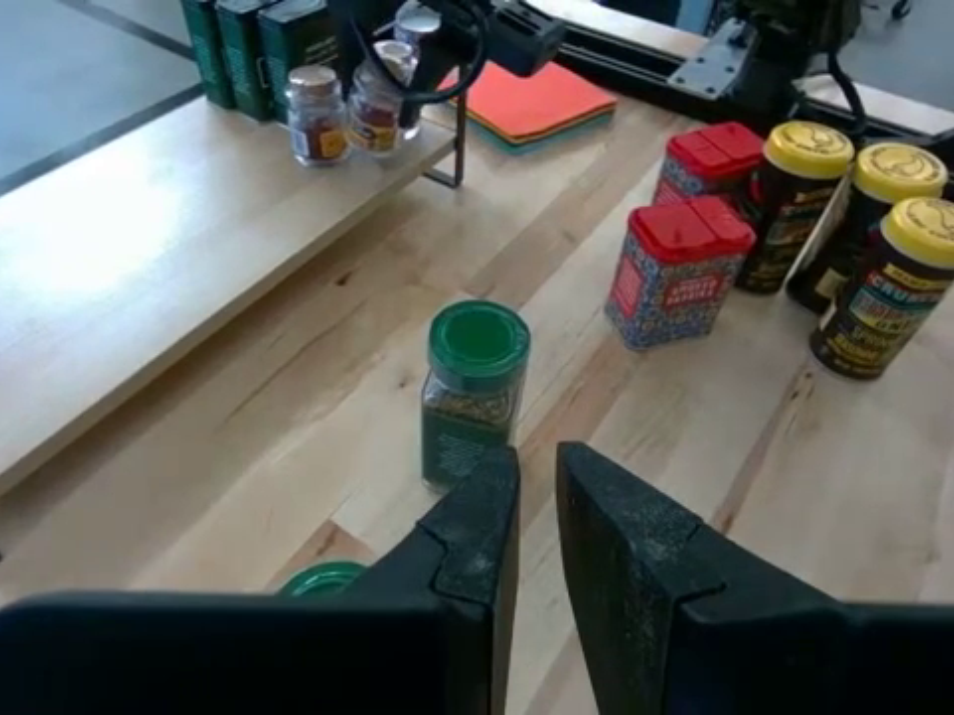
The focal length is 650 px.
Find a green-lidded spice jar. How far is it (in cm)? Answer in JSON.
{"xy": [479, 336], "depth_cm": 27.8}
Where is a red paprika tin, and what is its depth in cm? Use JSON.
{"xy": [688, 239], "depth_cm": 36.4}
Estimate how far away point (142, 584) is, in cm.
30.9
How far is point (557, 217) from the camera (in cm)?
50.7
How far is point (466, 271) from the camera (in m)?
0.462
